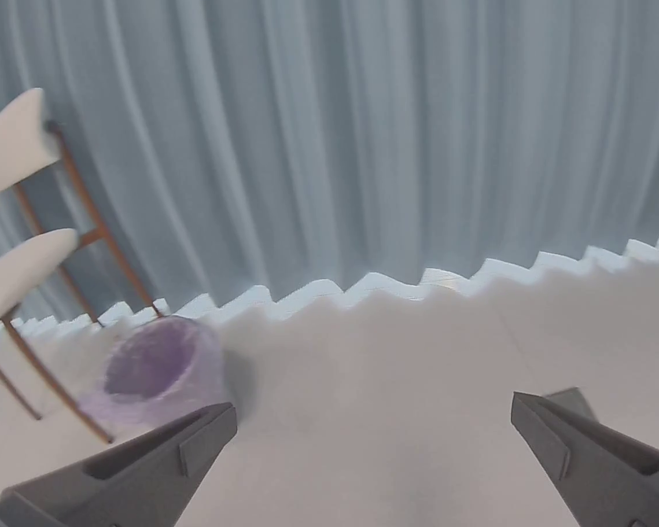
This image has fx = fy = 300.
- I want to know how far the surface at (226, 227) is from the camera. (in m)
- 0.885 m
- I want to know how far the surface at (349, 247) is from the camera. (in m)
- 0.868 m
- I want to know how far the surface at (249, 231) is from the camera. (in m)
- 0.822 m
